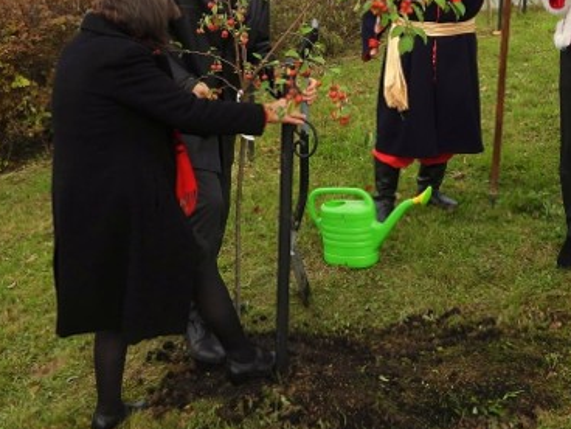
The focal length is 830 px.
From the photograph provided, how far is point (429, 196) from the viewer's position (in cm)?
481

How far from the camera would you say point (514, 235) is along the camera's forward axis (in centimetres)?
487

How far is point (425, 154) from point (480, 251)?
669mm

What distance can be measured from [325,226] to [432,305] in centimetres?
74

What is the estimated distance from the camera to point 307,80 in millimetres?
3318

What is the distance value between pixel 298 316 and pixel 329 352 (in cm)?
41

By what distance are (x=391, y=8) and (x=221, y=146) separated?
96cm

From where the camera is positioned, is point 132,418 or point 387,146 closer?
point 132,418

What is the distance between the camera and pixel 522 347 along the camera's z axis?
3738 millimetres

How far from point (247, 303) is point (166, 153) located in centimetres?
152

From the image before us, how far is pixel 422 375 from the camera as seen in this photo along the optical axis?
142 inches

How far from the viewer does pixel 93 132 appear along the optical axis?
115 inches

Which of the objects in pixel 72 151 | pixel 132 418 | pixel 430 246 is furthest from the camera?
pixel 430 246

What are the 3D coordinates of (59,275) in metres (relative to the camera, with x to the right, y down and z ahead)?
(-0.83, 0.22, 3.18)

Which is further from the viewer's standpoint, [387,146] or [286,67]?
[387,146]

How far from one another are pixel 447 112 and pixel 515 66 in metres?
4.36

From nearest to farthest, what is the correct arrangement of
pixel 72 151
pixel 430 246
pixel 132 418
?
pixel 72 151 < pixel 132 418 < pixel 430 246

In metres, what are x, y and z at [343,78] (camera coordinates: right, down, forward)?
(0.66, -1.53, 9.21)

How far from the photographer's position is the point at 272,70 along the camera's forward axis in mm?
3605

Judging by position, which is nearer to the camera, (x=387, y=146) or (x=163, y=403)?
(x=163, y=403)

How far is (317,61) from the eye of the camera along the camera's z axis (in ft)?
10.8

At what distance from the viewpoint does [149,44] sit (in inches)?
113

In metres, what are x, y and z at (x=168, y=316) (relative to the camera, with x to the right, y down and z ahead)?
(-0.43, 0.37, 3.18)
